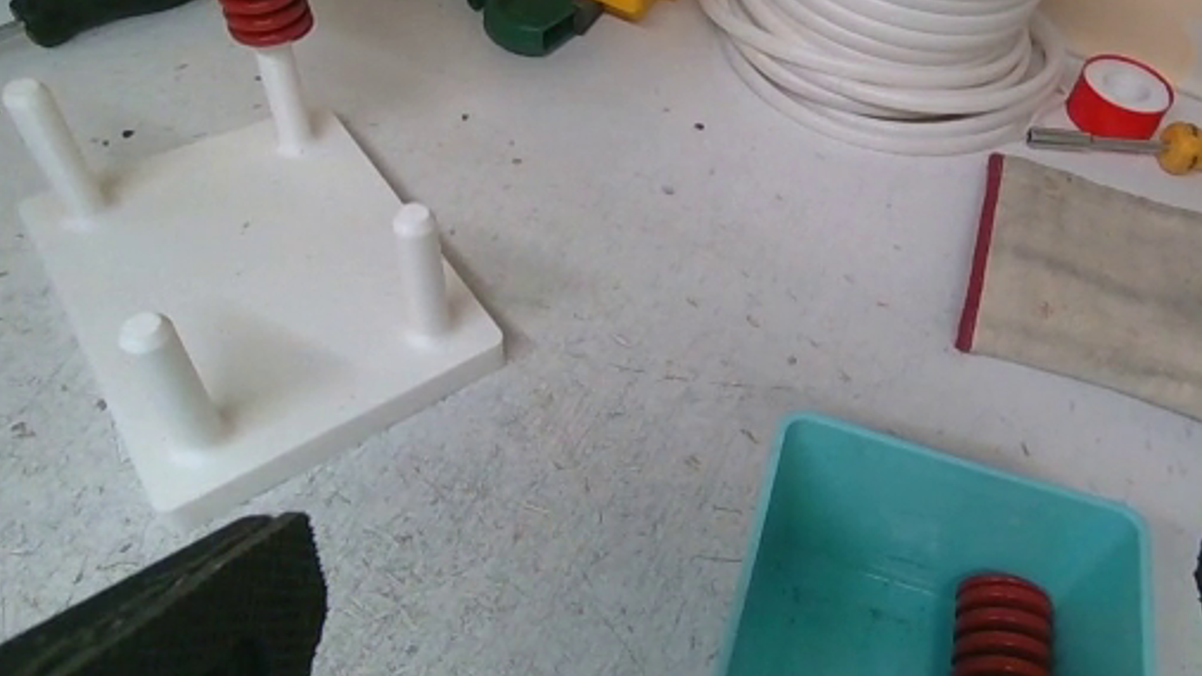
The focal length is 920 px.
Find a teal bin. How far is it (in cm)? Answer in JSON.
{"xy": [871, 525], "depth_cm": 29.1}
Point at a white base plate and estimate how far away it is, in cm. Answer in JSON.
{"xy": [259, 247], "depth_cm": 34.7}
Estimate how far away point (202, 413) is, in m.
0.279
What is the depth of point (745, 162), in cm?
43.9
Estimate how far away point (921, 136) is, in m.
0.455
